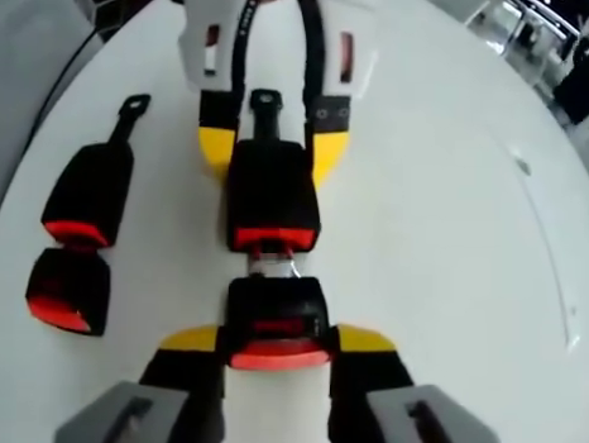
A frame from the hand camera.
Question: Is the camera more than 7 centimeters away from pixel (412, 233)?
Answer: yes

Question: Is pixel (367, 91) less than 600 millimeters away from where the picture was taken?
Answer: yes

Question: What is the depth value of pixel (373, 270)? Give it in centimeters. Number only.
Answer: 16.6

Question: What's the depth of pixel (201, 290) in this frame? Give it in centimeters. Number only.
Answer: 14.1

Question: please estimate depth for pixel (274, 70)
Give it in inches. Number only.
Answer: 10.0

